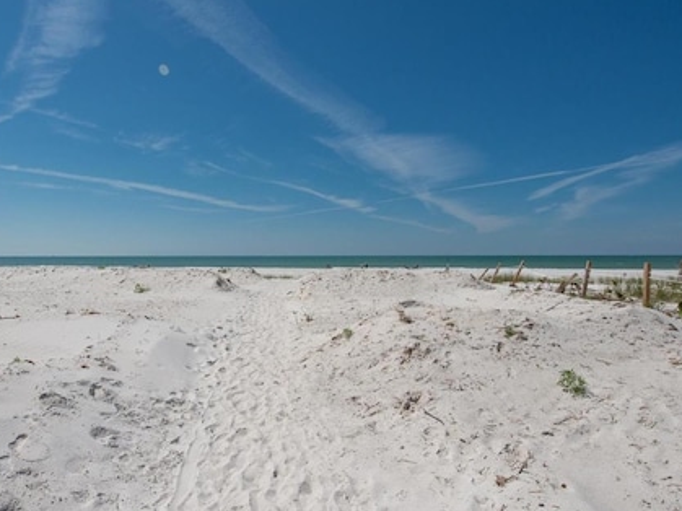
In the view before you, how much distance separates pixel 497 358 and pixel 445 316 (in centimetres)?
254

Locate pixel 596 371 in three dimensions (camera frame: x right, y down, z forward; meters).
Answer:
(4.40, 2.06, 8.31)

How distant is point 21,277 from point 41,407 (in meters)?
28.9

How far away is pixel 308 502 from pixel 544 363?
5.43m

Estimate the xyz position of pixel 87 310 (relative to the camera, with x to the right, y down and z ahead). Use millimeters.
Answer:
(-8855, 1938, 14121)

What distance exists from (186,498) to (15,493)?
1.75 m

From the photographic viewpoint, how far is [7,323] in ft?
36.5

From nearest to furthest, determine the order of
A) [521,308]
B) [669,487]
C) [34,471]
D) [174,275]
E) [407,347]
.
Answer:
[34,471]
[669,487]
[407,347]
[521,308]
[174,275]

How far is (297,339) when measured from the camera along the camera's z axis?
40.6 ft

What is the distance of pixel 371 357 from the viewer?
9.41 meters

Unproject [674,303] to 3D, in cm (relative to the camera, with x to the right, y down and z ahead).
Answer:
(1193, 178, 1756)

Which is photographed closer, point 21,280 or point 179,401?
point 179,401

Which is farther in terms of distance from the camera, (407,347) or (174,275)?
(174,275)

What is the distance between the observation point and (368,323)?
37.8 feet

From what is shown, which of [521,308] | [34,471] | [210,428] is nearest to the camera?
[34,471]

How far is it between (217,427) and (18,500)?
9.97ft

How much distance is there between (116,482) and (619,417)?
6858 millimetres

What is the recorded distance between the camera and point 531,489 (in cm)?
522

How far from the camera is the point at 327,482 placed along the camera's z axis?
548 centimetres

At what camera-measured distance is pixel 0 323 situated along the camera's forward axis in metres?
11.1

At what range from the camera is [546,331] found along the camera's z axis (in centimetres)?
995

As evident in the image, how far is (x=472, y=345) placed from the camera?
30.2ft

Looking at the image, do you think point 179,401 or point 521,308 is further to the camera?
point 521,308
